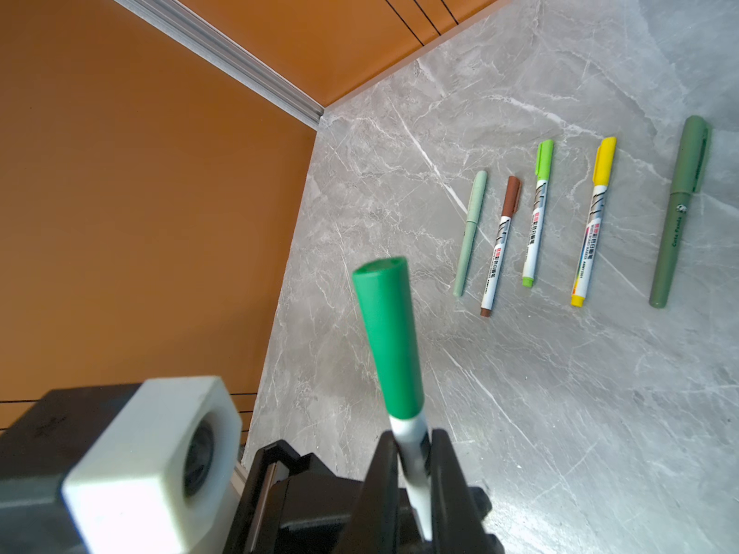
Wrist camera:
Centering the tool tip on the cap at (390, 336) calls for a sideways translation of 0.007 m left.
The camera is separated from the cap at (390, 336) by 0.072 m.
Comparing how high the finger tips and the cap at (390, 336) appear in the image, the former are lower.
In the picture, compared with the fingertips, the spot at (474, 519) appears lower.
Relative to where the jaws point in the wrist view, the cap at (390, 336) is 0.043 m up.
